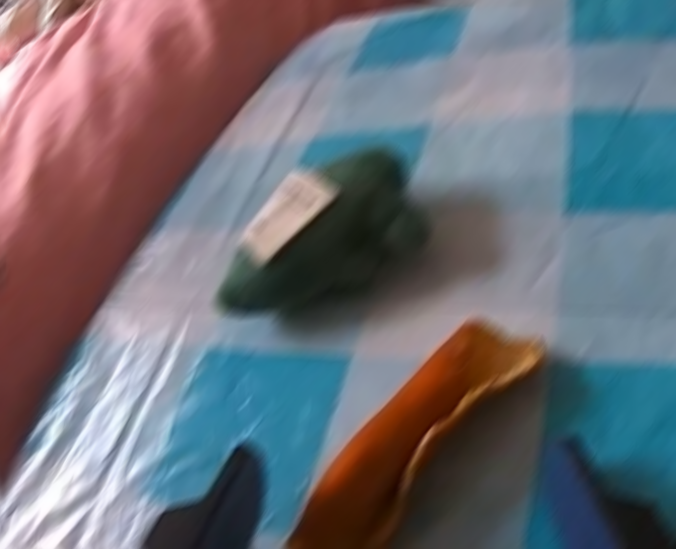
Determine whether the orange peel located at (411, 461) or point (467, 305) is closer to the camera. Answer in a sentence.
The orange peel located at (411, 461) is in front.

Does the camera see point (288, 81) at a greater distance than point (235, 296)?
Yes.

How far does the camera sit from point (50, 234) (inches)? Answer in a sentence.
The camera is 9 in from point (50, 234).

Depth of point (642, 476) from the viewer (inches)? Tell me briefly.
Approximately 4 in.

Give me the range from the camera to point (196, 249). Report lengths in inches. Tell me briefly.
Maybe 9 in.

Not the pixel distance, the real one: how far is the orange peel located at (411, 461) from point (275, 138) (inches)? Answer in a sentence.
They're about 7 in apart.

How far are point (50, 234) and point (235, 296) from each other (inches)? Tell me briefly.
Somewhere around 5 in.

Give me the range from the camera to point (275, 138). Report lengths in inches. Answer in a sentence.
That's 10 in.

